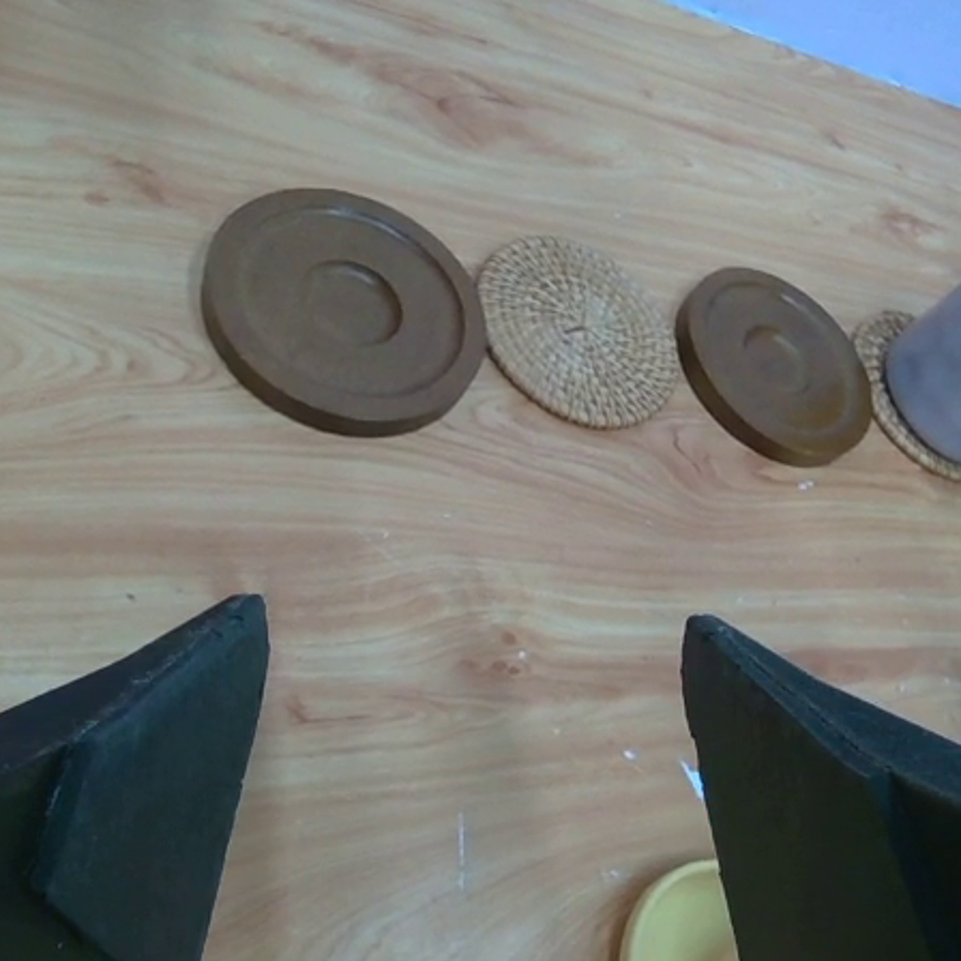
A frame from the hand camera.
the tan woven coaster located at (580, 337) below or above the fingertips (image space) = above
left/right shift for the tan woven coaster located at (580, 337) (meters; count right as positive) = +0.04
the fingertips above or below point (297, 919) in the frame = above
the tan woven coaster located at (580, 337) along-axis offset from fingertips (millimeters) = 215
